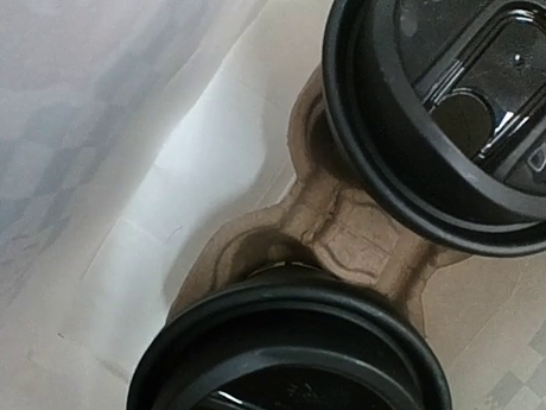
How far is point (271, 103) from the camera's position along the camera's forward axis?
0.227 m

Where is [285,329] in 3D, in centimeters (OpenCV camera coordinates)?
(0.2, 2.5, 7.8)

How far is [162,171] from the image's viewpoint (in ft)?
0.776

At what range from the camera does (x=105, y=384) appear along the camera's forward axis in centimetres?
24.4

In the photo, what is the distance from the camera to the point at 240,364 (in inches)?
2.89

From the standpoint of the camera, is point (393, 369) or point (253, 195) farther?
point (253, 195)

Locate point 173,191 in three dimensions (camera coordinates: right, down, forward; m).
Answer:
(-0.059, -0.008, 0.236)

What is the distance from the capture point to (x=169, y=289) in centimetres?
23.7

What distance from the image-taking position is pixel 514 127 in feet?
0.312

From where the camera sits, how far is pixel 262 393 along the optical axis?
0.253 feet

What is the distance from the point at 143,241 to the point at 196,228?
36 millimetres

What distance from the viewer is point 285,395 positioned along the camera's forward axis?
3.02 inches

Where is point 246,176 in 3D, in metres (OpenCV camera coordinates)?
(-0.015, -0.016, 0.229)

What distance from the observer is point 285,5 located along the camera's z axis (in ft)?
0.739

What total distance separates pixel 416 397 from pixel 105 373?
23.7 cm

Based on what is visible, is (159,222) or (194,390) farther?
(159,222)

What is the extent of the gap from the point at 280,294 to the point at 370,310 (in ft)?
0.067

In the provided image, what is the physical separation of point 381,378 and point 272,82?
0.190 meters

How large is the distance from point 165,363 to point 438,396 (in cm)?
6.8

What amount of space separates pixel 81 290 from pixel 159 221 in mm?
76
